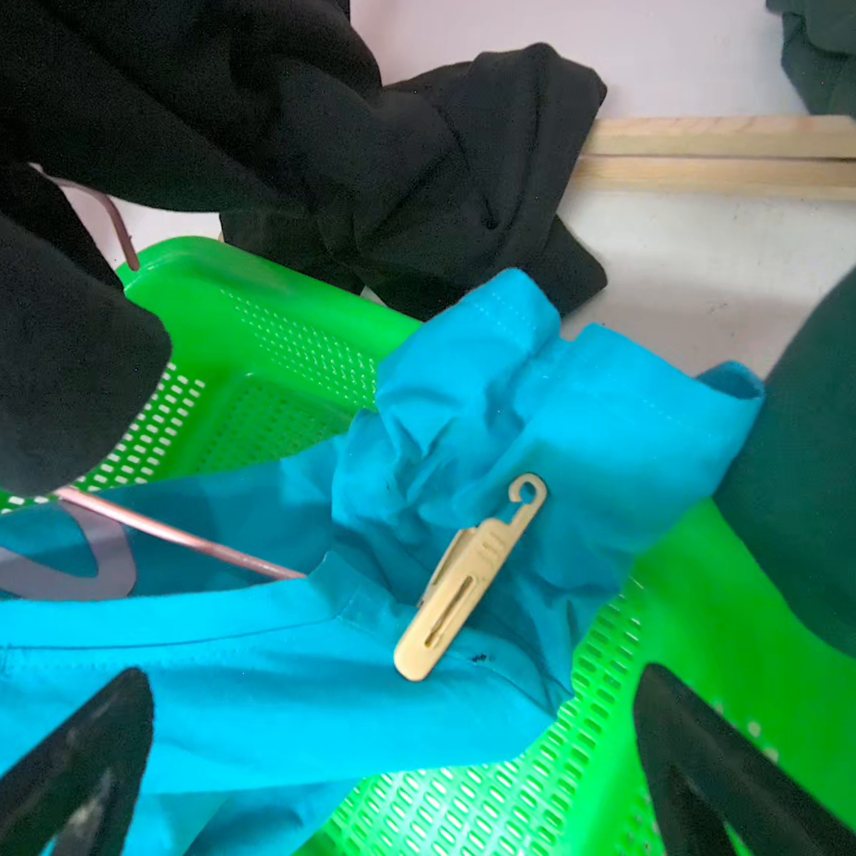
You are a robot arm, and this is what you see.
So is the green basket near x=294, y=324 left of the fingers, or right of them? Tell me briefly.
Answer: Left, I think.
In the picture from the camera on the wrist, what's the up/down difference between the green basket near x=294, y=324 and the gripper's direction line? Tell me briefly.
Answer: 0.6 centimetres up in the tool frame.
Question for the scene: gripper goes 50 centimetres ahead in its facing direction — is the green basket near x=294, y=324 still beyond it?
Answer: No.
